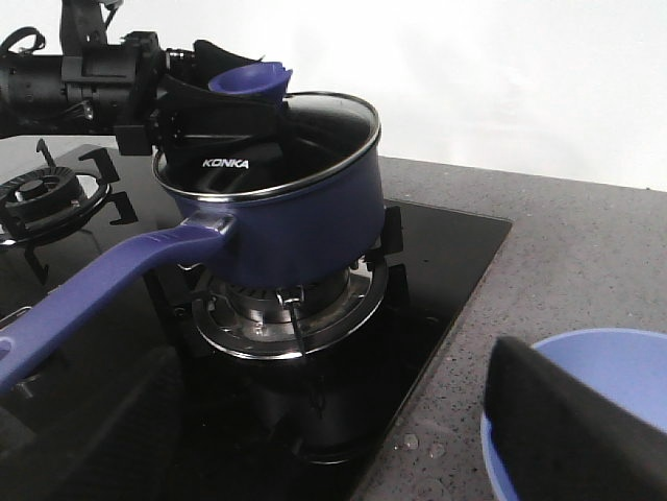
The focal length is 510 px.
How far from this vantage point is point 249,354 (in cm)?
40.3

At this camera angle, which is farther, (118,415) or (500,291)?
(500,291)

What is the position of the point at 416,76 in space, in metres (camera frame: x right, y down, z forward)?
(0.091, -0.188, 0.591)

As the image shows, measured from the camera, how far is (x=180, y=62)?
36.9 centimetres

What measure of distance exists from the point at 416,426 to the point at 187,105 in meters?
0.26

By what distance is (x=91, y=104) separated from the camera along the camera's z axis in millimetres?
339

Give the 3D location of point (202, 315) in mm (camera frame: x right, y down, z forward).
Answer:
(-119, 67, 450)

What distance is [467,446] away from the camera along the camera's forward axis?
323 mm

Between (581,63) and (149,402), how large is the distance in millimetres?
516

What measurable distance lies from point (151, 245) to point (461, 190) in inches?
14.85

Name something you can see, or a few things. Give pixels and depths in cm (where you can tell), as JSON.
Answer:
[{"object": "handle", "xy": [95, 287], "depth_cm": 26.3}, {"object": "glass lid", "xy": [314, 129]}]

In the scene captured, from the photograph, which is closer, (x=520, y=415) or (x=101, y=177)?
(x=520, y=415)

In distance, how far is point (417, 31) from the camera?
1.839 feet

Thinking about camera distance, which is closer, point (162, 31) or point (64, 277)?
point (64, 277)

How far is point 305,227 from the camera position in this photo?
0.34m

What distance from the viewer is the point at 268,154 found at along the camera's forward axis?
1.152 feet

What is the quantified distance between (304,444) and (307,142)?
0.672 feet

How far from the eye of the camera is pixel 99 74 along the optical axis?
0.34 m
